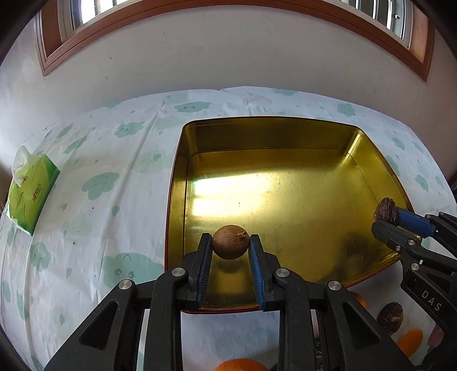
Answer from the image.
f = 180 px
In the picture, is the gold tin tray near x=305, y=184 further left or further right than the small brown round fruit near x=230, y=240?
right

When the small brown round fruit near x=230, y=240 is moved to the gold tin tray near x=305, y=184, is the motion up or down in the image?
up

From this view, does the small brown round fruit near x=230, y=240 appear narrower than 10 millimetres? Write 1 for yes and 0 for no.
0

If a person carried the gold tin tray near x=305, y=184 to the small brown round fruit near x=230, y=240, would they be moving it farther from the camera or closer to the camera?
closer

